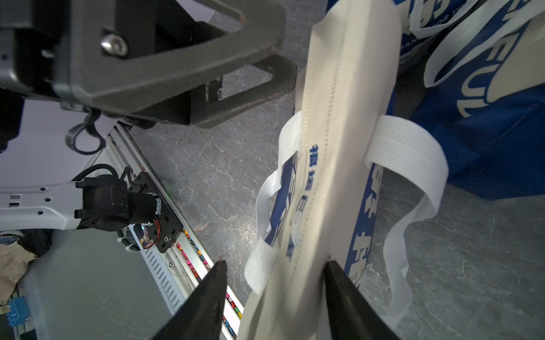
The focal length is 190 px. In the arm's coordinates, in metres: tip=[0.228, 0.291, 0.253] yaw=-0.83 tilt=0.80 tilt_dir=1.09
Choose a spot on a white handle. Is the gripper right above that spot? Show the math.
White handle: pixel (412, 165)
Going straight down, the gripper lands at: (275, 273)
Gap right in the picture ≈ 0.067 m
Gap up in the picture ≈ 0.048 m
Picture right, in the arm's axes = (cos(yaw), sin(yaw)) = (cos(-0.83), sin(-0.83)) = (0.675, -0.738)
Picture up, in the arm's axes = (-sin(yaw), cos(yaw)) = (0.738, 0.675)
Move = gap right × picture right + gap up × picture up = 0.067 × (0.675, -0.738) + 0.048 × (0.738, 0.675) = (0.081, -0.017) m
Target = tip + move = (0.228, 0.291) + (0.081, -0.017) = (0.309, 0.274) m
Length of the move = √(0.081² + (-0.017)²) = 0.083 m
Lined up (within 0.02 m)? 0.083 ≥ 0.02, so no
